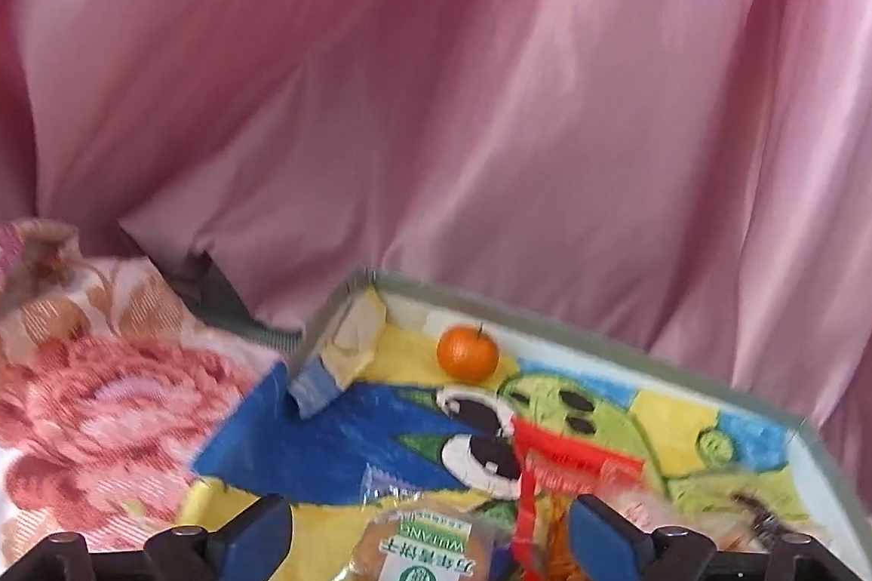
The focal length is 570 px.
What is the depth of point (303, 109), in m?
0.407
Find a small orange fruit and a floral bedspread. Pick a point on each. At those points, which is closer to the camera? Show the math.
Small orange fruit: at (468, 354), depth ~ 32.4 cm
Floral bedspread: at (23, 388), depth ~ 21.6 cm
Depths: 21.6 < 32.4
Closer: floral bedspread
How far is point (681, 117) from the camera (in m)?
0.315
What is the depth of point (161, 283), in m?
0.302
